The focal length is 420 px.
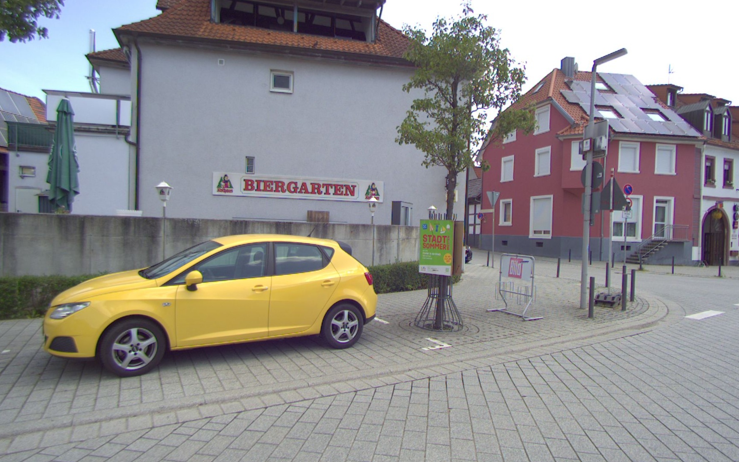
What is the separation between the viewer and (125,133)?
13.9m

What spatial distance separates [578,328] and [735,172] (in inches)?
1296

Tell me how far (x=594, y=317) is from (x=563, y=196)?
71.1 feet

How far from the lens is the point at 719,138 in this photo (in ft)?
95.0

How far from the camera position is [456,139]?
22.1 ft

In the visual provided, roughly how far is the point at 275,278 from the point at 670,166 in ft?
101

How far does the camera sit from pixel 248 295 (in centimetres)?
492

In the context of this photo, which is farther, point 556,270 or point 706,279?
point 556,270

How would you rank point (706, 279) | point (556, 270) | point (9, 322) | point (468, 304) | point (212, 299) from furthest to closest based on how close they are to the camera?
point (556, 270)
point (706, 279)
point (468, 304)
point (9, 322)
point (212, 299)

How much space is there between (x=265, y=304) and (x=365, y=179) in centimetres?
1086

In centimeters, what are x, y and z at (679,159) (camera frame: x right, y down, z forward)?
(1992, -440, 2757)

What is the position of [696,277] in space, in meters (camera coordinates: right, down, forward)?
(12.49, 1.73, 16.27)

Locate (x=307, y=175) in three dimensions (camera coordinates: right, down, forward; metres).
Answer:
(-2.22, -1.87, 15.10)

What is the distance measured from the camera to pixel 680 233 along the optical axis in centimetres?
2756

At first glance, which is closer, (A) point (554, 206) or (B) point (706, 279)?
(B) point (706, 279)

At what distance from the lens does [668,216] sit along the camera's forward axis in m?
27.5

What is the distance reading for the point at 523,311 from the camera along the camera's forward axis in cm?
828

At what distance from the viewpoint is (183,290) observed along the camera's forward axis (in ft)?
15.0

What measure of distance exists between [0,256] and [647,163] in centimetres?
3161

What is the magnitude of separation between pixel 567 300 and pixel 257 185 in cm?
1031

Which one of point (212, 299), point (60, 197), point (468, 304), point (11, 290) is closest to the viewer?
point (212, 299)

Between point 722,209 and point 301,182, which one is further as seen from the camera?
point 722,209

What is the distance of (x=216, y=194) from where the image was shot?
14.5 meters
